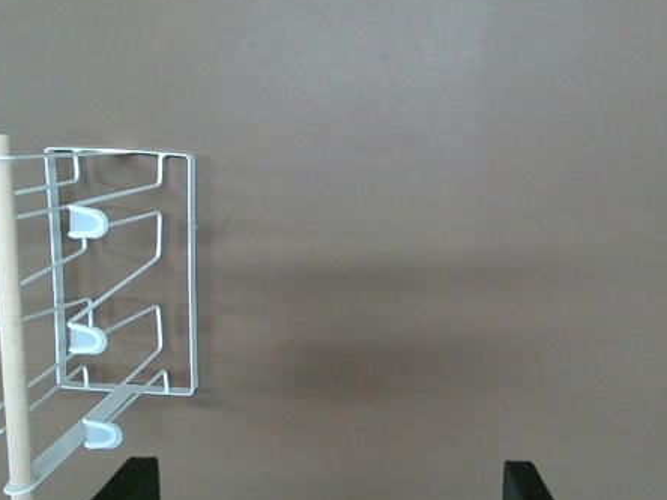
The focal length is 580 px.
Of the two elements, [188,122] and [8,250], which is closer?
[8,250]

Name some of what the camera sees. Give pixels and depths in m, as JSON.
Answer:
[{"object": "rack", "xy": [83, 335], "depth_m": 0.395}]

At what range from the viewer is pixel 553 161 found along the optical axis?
0.492 meters

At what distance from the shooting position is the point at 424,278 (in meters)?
0.524

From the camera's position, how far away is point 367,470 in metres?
0.567

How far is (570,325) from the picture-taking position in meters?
0.518

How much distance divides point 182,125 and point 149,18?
0.092 m

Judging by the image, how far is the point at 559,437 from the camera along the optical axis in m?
0.540

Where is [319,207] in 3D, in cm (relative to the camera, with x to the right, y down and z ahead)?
(-1.2, -3.7, 52.1)

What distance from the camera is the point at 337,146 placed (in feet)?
1.668

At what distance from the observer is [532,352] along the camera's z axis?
52.7 centimetres

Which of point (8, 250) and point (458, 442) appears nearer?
point (8, 250)

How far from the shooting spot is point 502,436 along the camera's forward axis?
546 millimetres

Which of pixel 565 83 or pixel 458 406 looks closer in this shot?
pixel 565 83

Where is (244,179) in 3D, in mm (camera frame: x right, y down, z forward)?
(-79, -63, 523)

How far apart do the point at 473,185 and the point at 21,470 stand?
1.314 feet

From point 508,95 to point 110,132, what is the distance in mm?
349

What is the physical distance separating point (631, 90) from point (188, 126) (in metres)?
0.382
